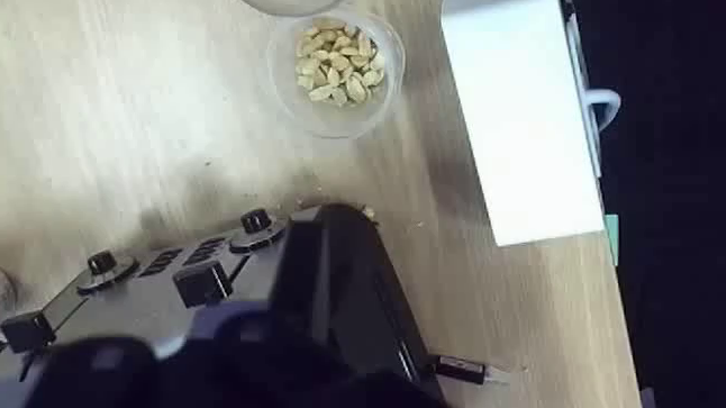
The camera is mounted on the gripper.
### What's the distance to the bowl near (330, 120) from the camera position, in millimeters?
630 millimeters

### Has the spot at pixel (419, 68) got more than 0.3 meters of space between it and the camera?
yes

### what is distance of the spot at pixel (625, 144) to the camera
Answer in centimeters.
147.8 centimeters

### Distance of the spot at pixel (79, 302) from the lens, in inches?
25.0 inches

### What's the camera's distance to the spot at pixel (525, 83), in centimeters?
53.0 centimeters

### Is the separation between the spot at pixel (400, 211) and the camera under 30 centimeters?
no

